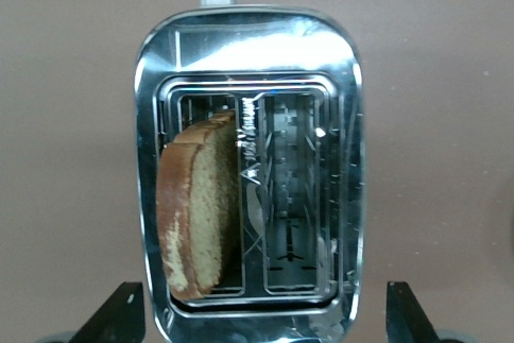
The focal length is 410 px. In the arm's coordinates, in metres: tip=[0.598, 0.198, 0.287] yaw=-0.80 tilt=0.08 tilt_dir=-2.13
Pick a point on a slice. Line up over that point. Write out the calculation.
Slice: pixel (198, 177)
Where the gripper would land: (274, 192)
Offset right in the image: about -0.043 m
Offset up in the image: about 0.024 m
Image right, in the arm's axes = (cos(yaw), sin(yaw)) = (cos(-0.80), sin(-0.80)) = (0.697, -0.717)
Image up, in the arm's axes = (-sin(yaw), cos(yaw)) = (0.717, 0.697)
Move = offset right * image right + offset up * image up = -0.043 * (0.697, -0.717) + 0.024 * (0.717, 0.697) = (-0.013, 0.048) m
New position = tip + move = (0.598, 0.198) + (-0.013, 0.048) = (0.585, 0.246) m
Distance to move = sqrt((-0.013)^2 + 0.048^2) = 0.050 m
Lined up already (within 0.02 m)? 0.050 >= 0.02, so no
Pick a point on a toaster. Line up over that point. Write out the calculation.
Toaster: pixel (280, 66)
Where the gripper would land: (274, 192)
Offset right in the image: about 0.007 m
Offset up in the image: about 0.088 m
Image right, in the arm's axes = (cos(yaw), sin(yaw)) = (cos(-0.80), sin(-0.80)) = (0.697, -0.717)
Image up, in the arm's axes = (-sin(yaw), cos(yaw)) = (0.717, 0.697)
Move = offset right * image right + offset up * image up = 0.007 * (0.697, -0.717) + 0.088 * (0.717, 0.697) = (0.068, 0.056) m
New position = tip + move = (0.598, 0.198) + (0.068, 0.056) = (0.666, 0.254) m
Distance to move = sqrt(0.068^2 + 0.056^2) = 0.088 m
Lined up already (within 0.02 m)? 0.088 >= 0.02, so no
